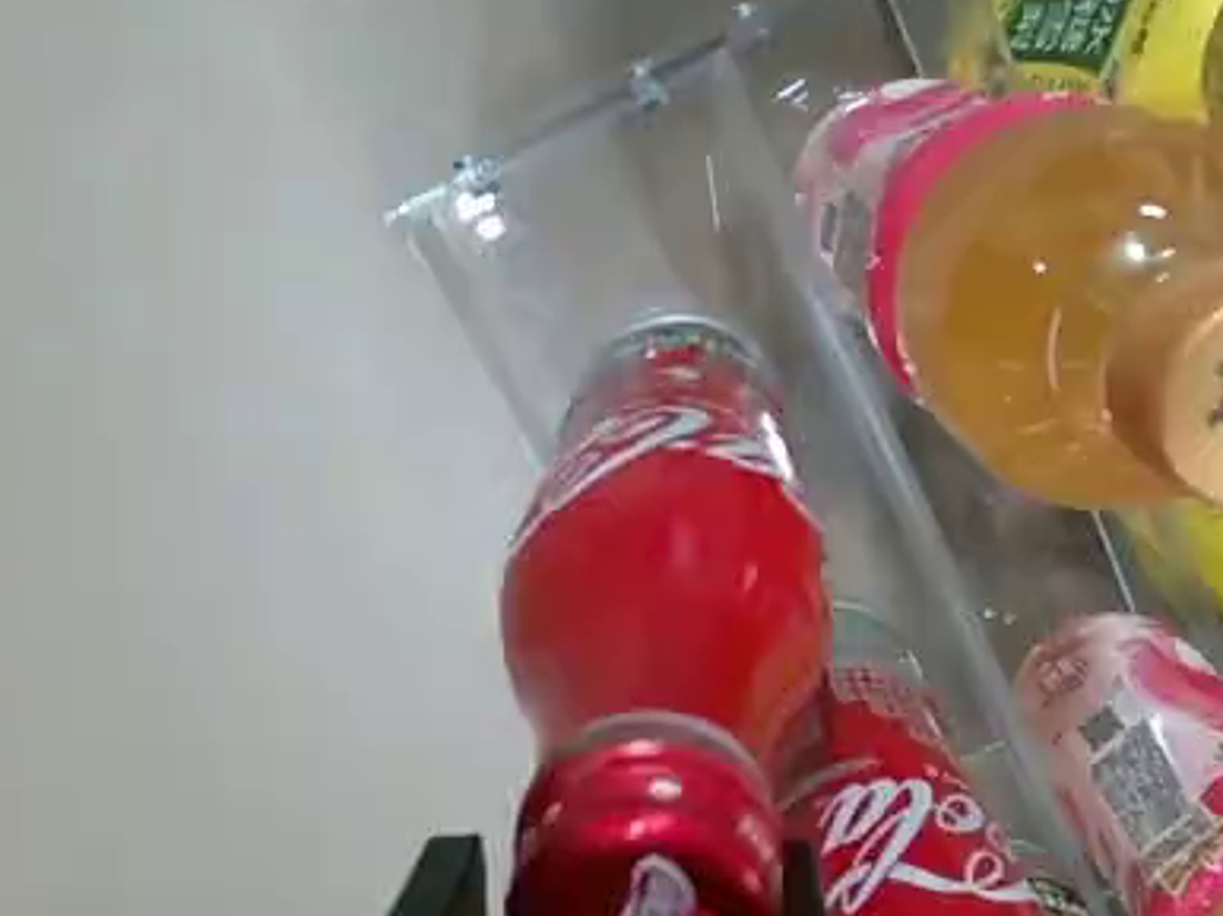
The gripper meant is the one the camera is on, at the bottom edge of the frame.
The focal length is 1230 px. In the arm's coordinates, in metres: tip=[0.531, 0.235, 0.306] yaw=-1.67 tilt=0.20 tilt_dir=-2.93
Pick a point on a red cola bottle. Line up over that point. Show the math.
Red cola bottle: pixel (663, 610)
Going straight down, the gripper lands at: (623, 374)
Gap right in the image ≈ 0.006 m
Gap up in the image ≈ 0.031 m (as if seen from straight overhead; perspective puts the point's pixel below the landing spot)
Image right, in the arm's axes = (cos(yaw), sin(yaw)) = (cos(-1.67), sin(-1.67)) = (-0.099, -0.995)
Image up, in the arm's axes = (-sin(yaw), cos(yaw)) = (0.995, -0.099)
Move = gap right × image right + gap up × image up = 0.006 × (-0.099, -0.995) + 0.031 × (0.995, -0.099) = (0.030, -0.009) m
Target = tip + move = (0.531, 0.235) + (0.030, -0.009) = (0.561, 0.226) m
Distance to move = √(0.030² + (-0.009)²) = 0.031 m
Lined up already (within 0.02 m)? 0.031 ≥ 0.02, so no
